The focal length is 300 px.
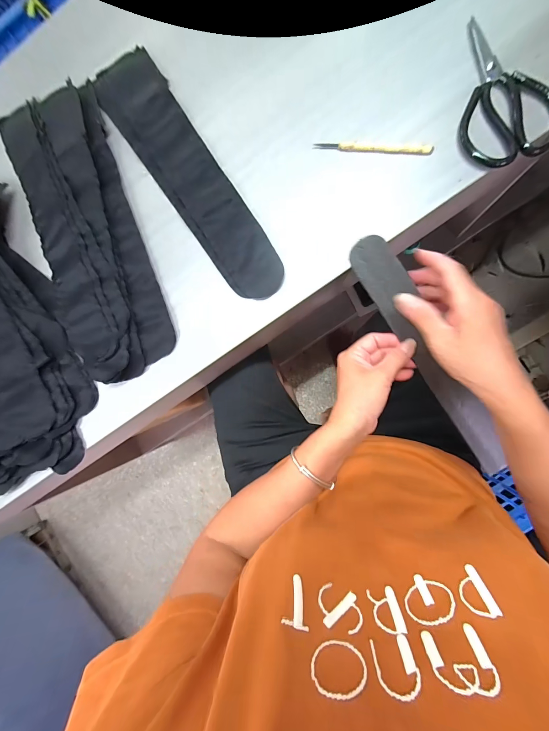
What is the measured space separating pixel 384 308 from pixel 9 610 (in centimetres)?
133.3

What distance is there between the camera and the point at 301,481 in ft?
1.111

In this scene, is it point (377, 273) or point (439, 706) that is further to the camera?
point (377, 273)

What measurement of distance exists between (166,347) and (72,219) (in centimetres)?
22.9

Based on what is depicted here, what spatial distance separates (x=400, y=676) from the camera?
0.167 meters

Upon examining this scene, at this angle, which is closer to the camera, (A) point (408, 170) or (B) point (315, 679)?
(B) point (315, 679)

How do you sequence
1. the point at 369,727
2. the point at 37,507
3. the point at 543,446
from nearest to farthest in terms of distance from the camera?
the point at 369,727
the point at 543,446
the point at 37,507

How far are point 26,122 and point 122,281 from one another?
0.294m

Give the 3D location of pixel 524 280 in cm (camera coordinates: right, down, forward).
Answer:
(79.2, -27.0, 94.1)

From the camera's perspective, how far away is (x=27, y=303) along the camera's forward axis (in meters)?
0.435

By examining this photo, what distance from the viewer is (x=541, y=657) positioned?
161 millimetres

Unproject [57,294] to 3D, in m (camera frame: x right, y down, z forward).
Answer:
(-0.319, -0.104, 0.436)

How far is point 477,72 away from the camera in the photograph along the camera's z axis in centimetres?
35.8

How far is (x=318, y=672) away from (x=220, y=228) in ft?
1.458

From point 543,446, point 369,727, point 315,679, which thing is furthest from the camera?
point 543,446

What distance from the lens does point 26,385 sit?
419mm

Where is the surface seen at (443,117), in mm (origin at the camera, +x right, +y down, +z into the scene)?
(209, -308, 368)

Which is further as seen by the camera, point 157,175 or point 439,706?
point 157,175

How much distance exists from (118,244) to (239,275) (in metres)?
0.181

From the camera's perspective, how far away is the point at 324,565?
0.782 feet

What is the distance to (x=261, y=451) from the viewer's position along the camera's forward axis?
1.637 ft

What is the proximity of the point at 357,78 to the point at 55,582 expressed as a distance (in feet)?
5.027

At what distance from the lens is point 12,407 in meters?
0.411
